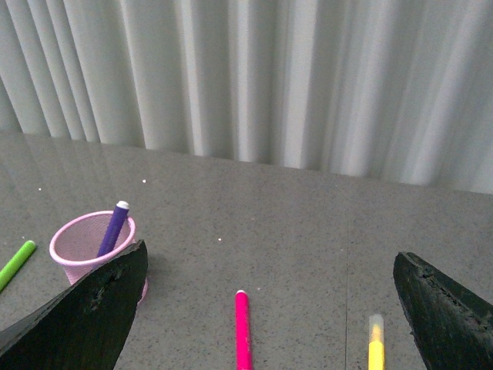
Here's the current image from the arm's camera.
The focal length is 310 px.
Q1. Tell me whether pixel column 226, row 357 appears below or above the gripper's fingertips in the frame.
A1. Below

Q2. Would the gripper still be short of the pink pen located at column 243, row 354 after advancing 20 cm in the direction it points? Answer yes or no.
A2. No

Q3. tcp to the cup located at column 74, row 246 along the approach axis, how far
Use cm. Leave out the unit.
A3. 20.1

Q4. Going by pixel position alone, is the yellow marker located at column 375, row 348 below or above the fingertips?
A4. Below

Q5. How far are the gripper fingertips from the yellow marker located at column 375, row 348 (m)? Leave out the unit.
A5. 0.289

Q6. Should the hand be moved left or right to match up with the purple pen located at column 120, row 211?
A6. left

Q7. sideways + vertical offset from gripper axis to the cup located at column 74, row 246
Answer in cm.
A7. left 21.2, then down 16.9

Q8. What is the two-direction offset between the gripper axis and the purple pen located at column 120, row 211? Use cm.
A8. left 15.2, then down 12.6

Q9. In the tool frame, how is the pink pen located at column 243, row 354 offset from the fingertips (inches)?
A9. left 0.4, then down 9.1, then forward 4.3

